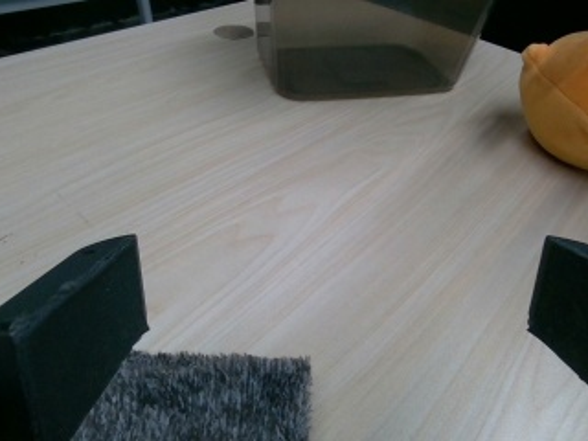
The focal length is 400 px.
Checking: how far is the surface at x=447, y=364 from my camera right now in m?
0.200
Checking: how far is the surface at x=351, y=59 from my camera right now in m?
0.358
Checking: how far is the surface at x=190, y=155 from my camera right now in m?
0.311
